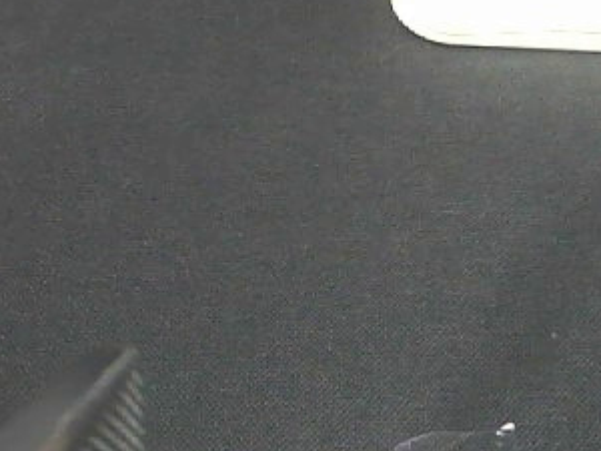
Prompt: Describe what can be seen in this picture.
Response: A dark, woven-looking surface fills most of the view. Part of a bright object with a rounded corner shows at the top right, and a dark gripper finger enters from the bottom left. Near the bottom right edge there is a faint, clear-looking outline with a small bright spot.

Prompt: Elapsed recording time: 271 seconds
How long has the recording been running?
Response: 271 seconds

Prompt: Find which of the surface at (315, 323) and the black table covering @ (145, 77) lies farther from the camera.
Response: black table covering @ (145, 77)

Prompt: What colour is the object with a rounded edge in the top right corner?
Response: It is white.

Prompt: Tell which is farther away: the surface at (77, 295) or the surface at (425, 57).
Response: surface at (425, 57)

Prompt: Looking at this photo, is the surface at (87, 105) farther from the camera than the surface at (487, 319)? (Y/N)
Response: Y

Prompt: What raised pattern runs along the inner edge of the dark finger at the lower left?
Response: Ridges

